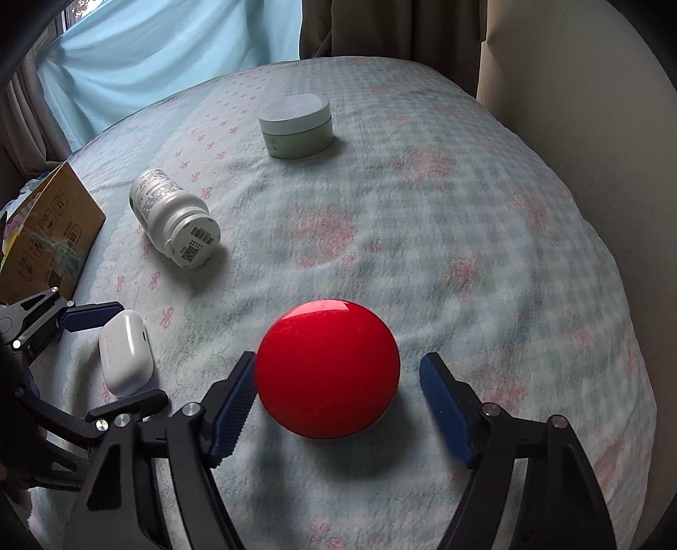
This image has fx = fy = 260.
Query: What's the extra depth of point column 407, row 103 beyond point column 509, row 298?
Result: 135 mm
Query: Please tell me the depth of point column 464, row 473 as seen from the camera.
Result: 86 mm
Query: How far does point column 221, row 102 lie from the point of view of this shot?
Result: 325 mm
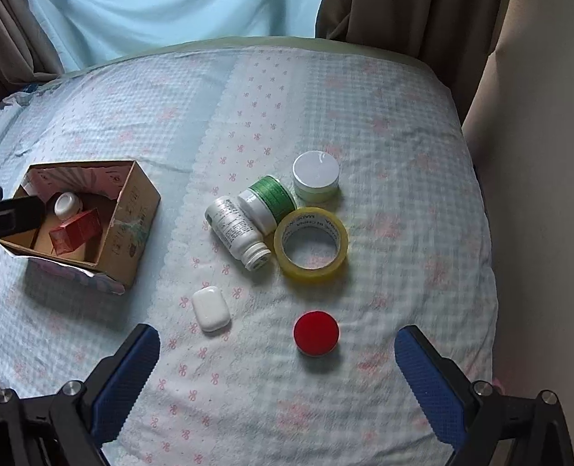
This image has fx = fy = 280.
Query: Please tell me the depth of point column 117, row 309 as seen from the camera.
Result: 356 mm
Query: How far does point column 63, row 299 lie from the point of view of this shot?
Result: 361 mm
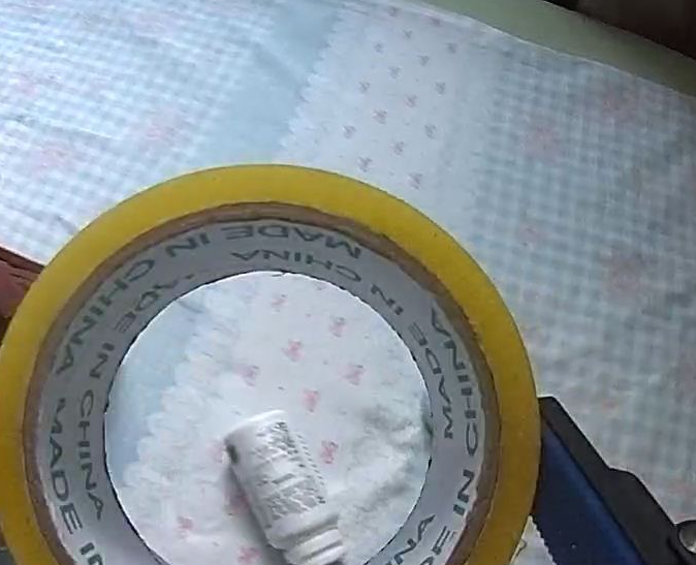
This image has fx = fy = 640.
Query: Please tell me the depth of point column 233, row 364 as seen from the camera.
Result: 457 mm
Query: How far does point column 367, row 135 lie from the point of view of this shot?
Result: 565 mm
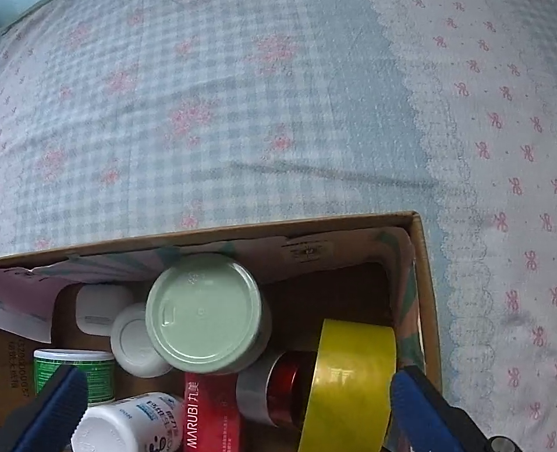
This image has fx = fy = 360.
Query: Please tell me the depth of point column 363, row 250 as seen from the camera.
Result: 213 mm
Query: How far does point column 9, row 125 lie from the point of view of this shot?
Result: 375 mm
